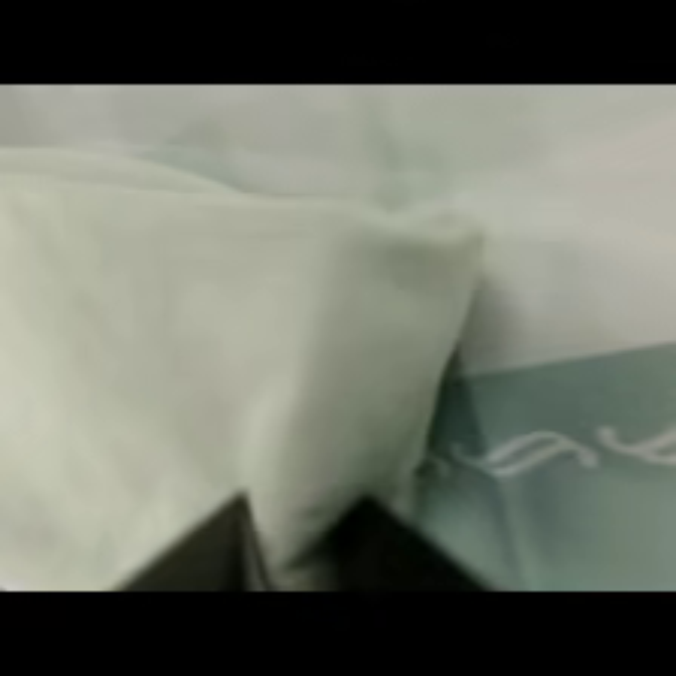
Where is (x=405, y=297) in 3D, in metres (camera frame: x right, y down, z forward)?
(0.024, -0.017, 0.150)

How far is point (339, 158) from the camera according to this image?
0.536 feet

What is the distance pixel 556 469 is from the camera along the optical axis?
152 millimetres

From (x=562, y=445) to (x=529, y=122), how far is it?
6.7cm

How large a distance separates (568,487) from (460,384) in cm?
3.2

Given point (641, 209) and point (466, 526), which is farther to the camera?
point (466, 526)

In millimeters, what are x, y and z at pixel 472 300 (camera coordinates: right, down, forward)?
(38, -16, 145)

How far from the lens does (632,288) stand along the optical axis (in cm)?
13.0

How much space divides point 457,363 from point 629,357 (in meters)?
0.03

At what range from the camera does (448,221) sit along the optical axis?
0.14 meters

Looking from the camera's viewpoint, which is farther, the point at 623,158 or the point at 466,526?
the point at 466,526

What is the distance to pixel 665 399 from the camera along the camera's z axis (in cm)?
13.4

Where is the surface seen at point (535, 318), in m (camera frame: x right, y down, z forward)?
(0.050, -0.012, 0.143)

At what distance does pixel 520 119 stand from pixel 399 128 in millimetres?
27

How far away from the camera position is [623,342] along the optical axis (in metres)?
0.14

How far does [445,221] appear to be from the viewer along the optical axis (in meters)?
0.14

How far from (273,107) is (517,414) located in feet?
0.31

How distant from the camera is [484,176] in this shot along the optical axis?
0.462 ft

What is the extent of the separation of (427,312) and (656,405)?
48 millimetres

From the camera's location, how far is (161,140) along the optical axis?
0.654 feet
